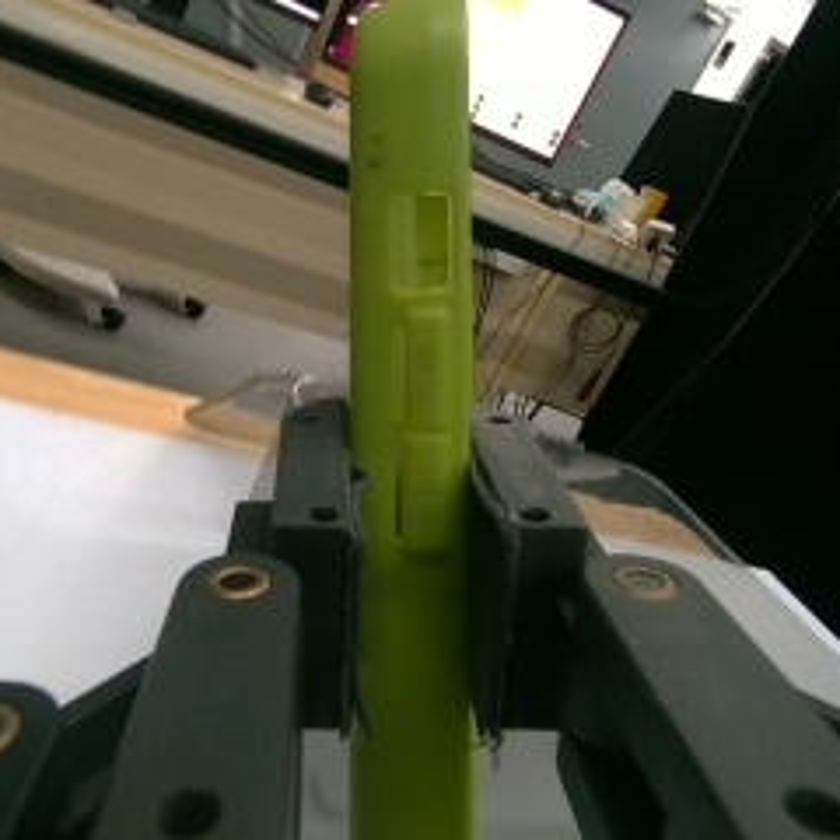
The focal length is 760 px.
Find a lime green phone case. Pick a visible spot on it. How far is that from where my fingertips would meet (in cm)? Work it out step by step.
Where the fingertips would meet: pixel (391, 463), depth: about 11.2 cm
Lime green phone case: pixel (414, 757), depth: about 9.4 cm
Ahead = object depth - fingertip depth = 9.4 - 11.2 = -1.8 cm
Right of the fingertips: about 0.1 cm
Down from the fingertips: about 3.5 cm
Straight-line distance = sqrt(ahead^2 + right^2 + down^2) = sqrt((-1.8)^2 + 0.1^2 + 3.5^2) = 3.9 cm
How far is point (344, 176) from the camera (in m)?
1.117
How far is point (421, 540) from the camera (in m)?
0.092
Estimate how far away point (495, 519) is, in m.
0.080
